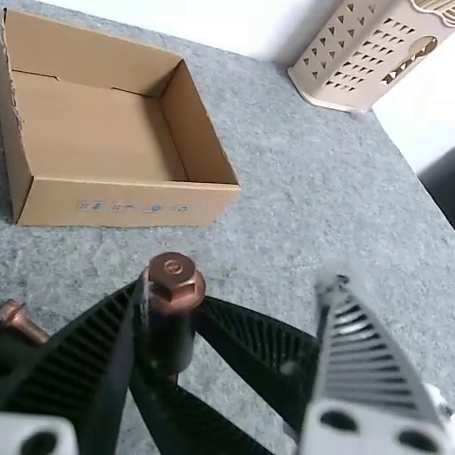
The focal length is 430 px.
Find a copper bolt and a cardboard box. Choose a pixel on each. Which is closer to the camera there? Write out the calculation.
Copper bolt: at (11, 313), depth ≈ 22.5 cm
Cardboard box: at (112, 144), depth ≈ 34.7 cm
Compare the depths: 22.5 < 34.7
Closer: copper bolt
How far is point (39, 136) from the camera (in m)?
0.314
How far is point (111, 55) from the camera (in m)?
0.351
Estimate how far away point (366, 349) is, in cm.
9.7
